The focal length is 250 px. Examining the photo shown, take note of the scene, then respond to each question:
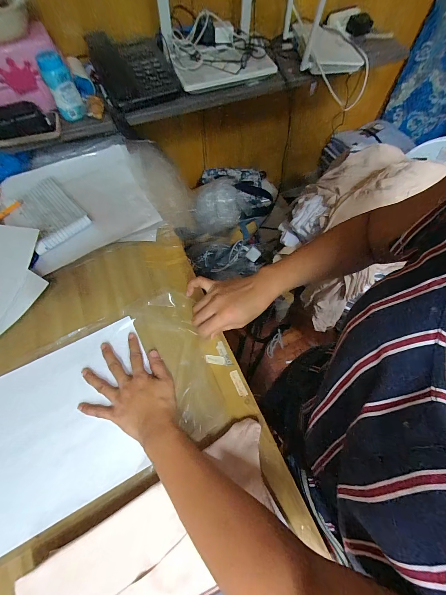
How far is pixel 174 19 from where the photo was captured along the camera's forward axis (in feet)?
1.913

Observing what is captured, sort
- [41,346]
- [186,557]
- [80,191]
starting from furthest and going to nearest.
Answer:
[80,191], [41,346], [186,557]

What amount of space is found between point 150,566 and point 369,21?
1256 mm

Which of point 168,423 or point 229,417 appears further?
point 229,417

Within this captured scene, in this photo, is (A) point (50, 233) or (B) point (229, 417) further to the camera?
(A) point (50, 233)

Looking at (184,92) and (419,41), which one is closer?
(184,92)

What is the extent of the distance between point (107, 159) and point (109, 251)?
233 mm

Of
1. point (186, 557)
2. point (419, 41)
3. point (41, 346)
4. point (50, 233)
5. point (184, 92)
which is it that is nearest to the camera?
point (186, 557)

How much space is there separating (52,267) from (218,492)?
42.1 cm

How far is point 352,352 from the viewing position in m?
0.220

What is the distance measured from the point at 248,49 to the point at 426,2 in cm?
72.2

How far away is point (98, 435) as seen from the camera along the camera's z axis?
33.6 centimetres

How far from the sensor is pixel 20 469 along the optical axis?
1.036 ft

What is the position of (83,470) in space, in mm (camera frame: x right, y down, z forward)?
(-174, 216, 318)

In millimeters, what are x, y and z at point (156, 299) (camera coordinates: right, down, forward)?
(-102, 3, 389)

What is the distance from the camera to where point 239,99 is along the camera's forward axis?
0.604 metres

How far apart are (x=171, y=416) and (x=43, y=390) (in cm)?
19.9

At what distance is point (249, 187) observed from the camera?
0.982 metres

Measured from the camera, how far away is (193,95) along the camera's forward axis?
567 mm

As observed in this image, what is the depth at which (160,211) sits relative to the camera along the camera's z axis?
1.579 feet

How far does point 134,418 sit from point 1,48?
66.3cm

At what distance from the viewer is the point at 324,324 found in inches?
31.12

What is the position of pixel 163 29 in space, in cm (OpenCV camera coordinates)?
(-13.3, -59.9, 56.8)
